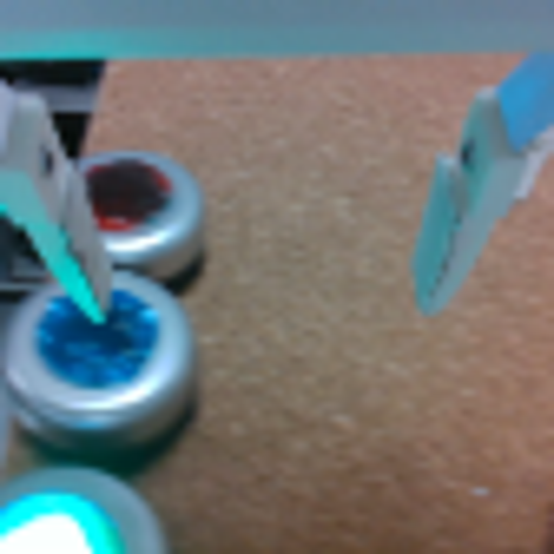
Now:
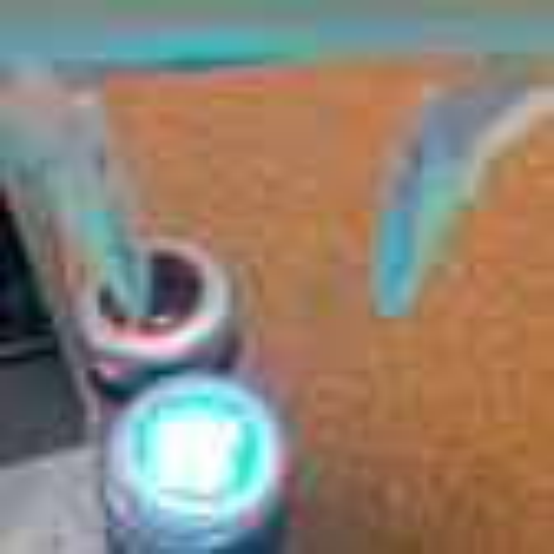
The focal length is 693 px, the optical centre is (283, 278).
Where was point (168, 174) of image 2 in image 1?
[204, 113]
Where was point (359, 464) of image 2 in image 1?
[267, 411]
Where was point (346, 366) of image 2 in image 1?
[295, 321]
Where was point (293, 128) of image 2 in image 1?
[340, 99]
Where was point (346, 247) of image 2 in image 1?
[343, 216]
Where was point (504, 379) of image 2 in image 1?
[447, 376]
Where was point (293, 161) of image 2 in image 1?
[327, 128]
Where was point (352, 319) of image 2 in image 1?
[320, 282]
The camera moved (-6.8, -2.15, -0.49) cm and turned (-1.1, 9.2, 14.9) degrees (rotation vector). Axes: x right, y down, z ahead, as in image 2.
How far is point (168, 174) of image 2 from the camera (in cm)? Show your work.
Match in image 1: (204, 113)
Lens distortion: small
Without the rotation = (204, 113) rotated by (1.1, -9.2, -14.9) degrees = (45, 134)
Disparity in x = 45 − 168 = -123 px
Pixels from centre = 45 − 283 = -238 px
Depth = (focal length × move right − pixels from centre × move ahead) / disparity = (693 × (-6.8) − (-238) × (-0.49)) / (-123) = (-4712.4 − 116.62) / (-123) = -4829.02 / (-123) = 39.3 cm
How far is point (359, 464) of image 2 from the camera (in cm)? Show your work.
Match in image 1: (267, 411)
Lens distortion: small
Without the rotation = (267, 411) rotated by (1.1, -9.2, -14.9) degrees = (189, 413)
Disparity in x = 189 − 359 = -170 px
Pixels from centre = 189 − 283 = -94 px
Depth = (focal length × move right − pixels from centre × move ahead) / disparity = (693 × (-6.8) − (-94) × (-0.49)) / (-170) = (-4712.4 − 46.06) / (-170) = -4758.46 / (-170) = 28.0 cm
